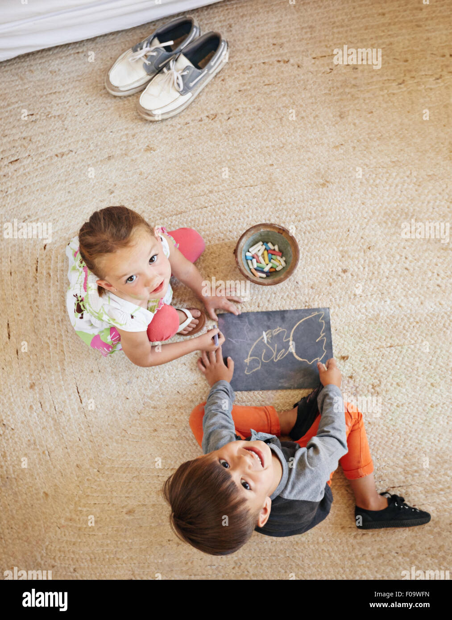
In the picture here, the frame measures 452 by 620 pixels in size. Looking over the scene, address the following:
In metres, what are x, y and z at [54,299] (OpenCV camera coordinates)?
(-0.45, -0.03, 1.15)

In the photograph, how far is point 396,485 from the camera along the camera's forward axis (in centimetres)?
104

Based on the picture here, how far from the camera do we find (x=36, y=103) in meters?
1.23

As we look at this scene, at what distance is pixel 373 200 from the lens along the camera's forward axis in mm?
1107

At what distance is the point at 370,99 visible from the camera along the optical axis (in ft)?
3.72

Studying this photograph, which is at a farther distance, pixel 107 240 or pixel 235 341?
pixel 235 341

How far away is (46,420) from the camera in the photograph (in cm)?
111

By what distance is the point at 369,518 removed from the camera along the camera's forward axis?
101cm

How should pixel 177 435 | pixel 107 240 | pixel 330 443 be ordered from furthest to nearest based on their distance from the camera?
pixel 177 435 > pixel 330 443 > pixel 107 240

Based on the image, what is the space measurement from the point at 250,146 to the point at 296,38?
12.6 inches

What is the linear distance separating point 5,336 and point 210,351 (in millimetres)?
548

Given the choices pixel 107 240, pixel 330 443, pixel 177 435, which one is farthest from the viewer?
pixel 177 435

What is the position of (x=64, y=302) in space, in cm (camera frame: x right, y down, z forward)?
(-43, -2, 115)

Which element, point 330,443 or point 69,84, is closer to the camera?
point 330,443

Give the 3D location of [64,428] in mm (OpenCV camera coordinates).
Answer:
(-412, 301, 1108)

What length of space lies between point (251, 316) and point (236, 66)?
2.23 feet

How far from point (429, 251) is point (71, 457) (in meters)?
1.03

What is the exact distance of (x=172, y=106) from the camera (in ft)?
3.78

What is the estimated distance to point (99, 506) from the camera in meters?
1.08

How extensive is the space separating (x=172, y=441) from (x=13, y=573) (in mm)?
513

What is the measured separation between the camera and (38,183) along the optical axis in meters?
1.19

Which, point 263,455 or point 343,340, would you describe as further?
point 343,340

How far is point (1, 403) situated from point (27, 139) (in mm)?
723
